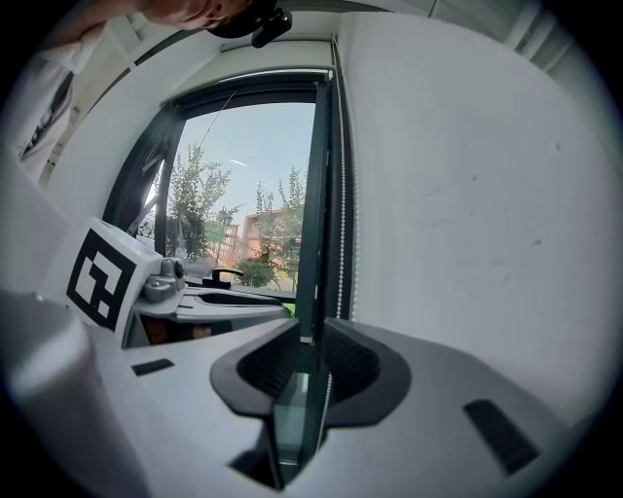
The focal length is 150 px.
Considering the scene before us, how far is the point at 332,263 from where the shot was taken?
212 millimetres

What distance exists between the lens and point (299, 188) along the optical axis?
463 mm

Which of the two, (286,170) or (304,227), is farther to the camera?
(286,170)

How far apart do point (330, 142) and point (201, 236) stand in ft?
1.747

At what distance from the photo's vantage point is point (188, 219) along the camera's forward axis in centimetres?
47.7

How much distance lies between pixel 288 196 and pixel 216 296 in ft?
1.272

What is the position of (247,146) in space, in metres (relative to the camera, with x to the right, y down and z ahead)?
(-0.239, -0.373, 0.465)

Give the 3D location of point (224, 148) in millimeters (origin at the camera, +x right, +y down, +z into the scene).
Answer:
(-342, -382, 465)

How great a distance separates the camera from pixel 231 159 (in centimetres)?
46.6

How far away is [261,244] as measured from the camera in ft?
1.560

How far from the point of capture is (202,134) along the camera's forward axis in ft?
1.518

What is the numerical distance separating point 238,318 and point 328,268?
0.145 metres

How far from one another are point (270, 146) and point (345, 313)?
1.858ft

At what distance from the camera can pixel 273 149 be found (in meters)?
0.464

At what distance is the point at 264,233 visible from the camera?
18.62 inches

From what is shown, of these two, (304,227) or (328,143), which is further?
(328,143)

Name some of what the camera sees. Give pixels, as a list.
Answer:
- bead chain strand (342, 214)

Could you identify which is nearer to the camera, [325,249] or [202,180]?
[325,249]
